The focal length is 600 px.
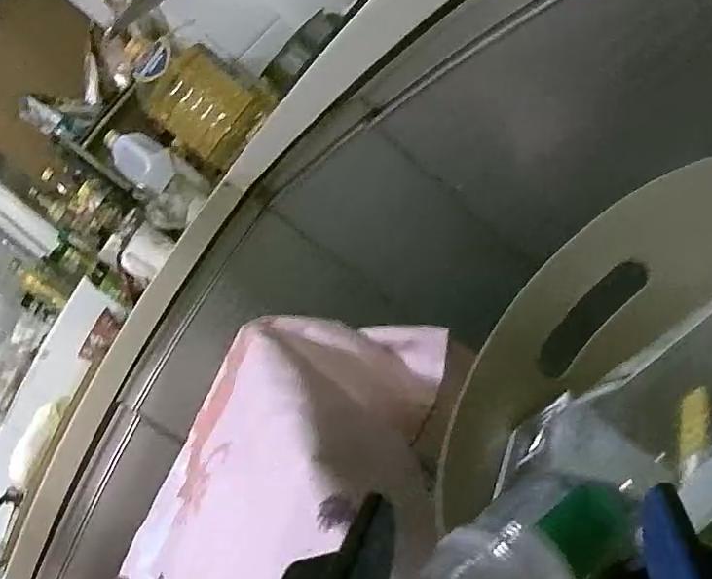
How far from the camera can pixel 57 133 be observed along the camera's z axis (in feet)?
3.765

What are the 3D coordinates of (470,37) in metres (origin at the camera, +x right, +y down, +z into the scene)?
(0.076, -0.191, 0.419)

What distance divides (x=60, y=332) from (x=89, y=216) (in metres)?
0.270

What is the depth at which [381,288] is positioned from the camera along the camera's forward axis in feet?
3.088

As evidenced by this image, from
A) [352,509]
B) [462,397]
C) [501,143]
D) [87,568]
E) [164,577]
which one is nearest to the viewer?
[352,509]

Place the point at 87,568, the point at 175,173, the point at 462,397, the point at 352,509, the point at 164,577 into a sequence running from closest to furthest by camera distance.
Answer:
the point at 352,509
the point at 462,397
the point at 164,577
the point at 87,568
the point at 175,173

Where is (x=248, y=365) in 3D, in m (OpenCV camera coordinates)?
(-0.090, 0.060, 0.489)

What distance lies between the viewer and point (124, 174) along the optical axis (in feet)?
3.871

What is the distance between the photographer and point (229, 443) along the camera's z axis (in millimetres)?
432

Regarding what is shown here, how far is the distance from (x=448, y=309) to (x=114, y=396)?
50.6 cm

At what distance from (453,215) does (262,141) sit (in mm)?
267

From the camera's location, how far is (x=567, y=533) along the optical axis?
0.490ft

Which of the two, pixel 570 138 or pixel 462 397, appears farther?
pixel 570 138

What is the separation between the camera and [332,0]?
1100 mm

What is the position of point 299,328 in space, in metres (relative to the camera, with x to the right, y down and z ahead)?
(-0.052, 0.035, 0.545)

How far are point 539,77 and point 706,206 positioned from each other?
0.212 m

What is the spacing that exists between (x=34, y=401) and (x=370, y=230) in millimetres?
895

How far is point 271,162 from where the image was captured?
78.3 cm

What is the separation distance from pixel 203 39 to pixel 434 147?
30.45 inches

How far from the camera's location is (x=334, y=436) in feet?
1.006

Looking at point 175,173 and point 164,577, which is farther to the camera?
point 175,173

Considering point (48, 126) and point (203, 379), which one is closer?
point (203, 379)

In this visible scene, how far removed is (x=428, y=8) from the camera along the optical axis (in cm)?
39.8
